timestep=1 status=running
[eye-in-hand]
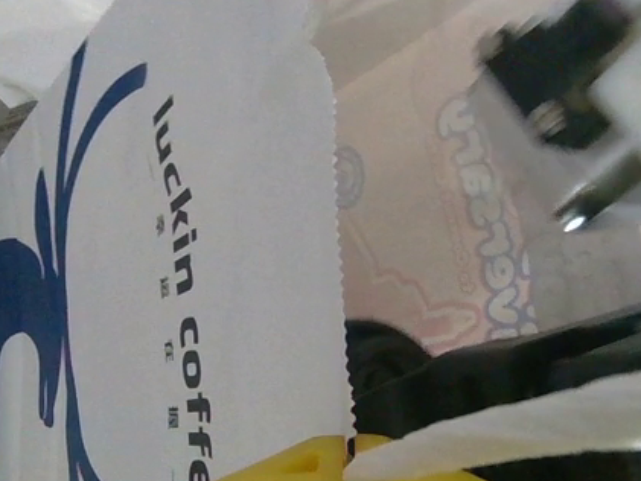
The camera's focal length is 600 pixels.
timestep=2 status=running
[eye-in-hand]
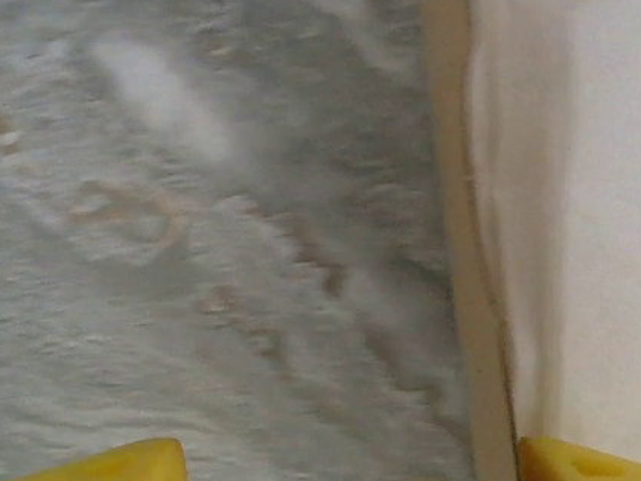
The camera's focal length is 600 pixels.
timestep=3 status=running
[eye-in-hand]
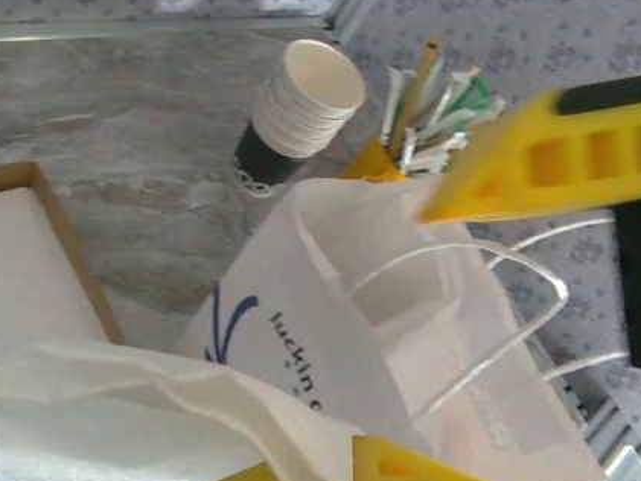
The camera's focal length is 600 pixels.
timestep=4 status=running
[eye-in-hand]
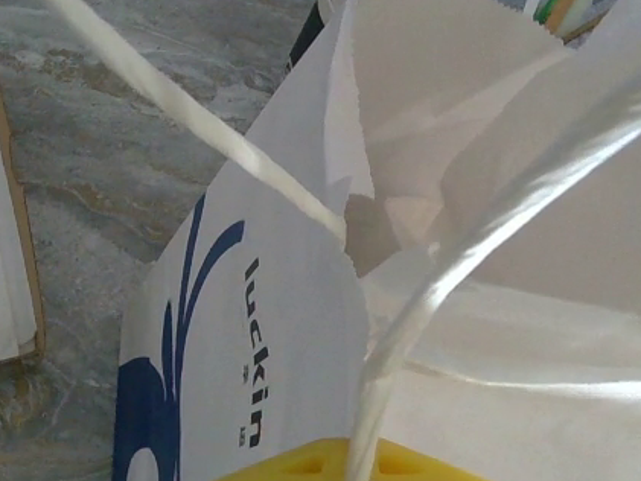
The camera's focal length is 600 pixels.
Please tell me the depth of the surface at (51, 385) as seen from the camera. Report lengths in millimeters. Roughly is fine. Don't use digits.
Three hundred forty millimetres

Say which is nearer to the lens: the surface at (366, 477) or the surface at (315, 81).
The surface at (366, 477)

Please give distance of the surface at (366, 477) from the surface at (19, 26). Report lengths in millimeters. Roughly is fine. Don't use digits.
Four hundred thirty-seven millimetres

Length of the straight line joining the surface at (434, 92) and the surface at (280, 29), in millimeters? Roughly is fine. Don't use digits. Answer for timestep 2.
Thirty-three millimetres

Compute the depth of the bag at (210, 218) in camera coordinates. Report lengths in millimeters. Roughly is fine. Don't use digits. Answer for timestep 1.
One hundred thirty-two millimetres

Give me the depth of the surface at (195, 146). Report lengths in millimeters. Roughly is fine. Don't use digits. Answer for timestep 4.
Four hundred forty-three millimetres

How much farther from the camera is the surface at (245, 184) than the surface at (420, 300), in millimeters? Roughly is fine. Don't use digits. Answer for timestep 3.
Three hundred thirty-seven millimetres

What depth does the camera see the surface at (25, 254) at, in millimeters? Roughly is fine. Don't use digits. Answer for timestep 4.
Three hundred twenty-seven millimetres

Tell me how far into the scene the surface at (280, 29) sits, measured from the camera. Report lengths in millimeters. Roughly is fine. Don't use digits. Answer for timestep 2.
One hundred eighteen millimetres

